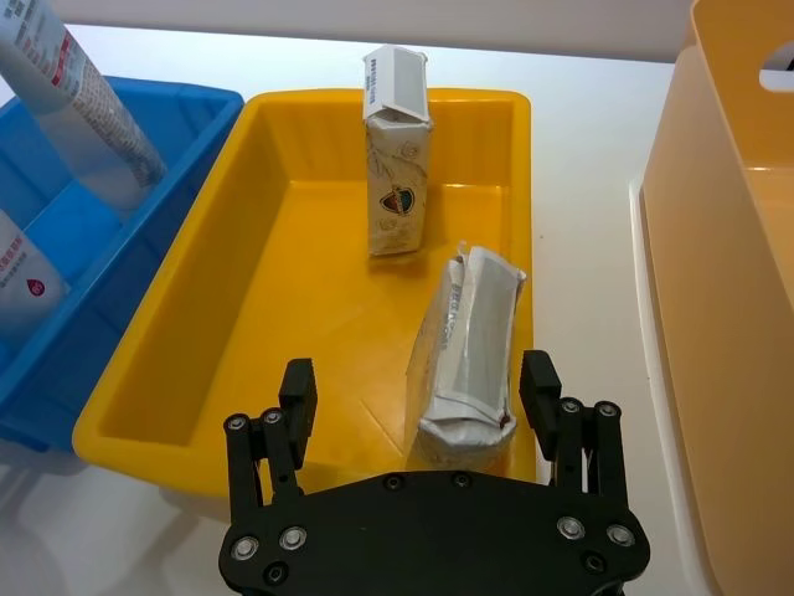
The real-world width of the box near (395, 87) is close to 30 mm.
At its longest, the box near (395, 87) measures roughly 112 mm.
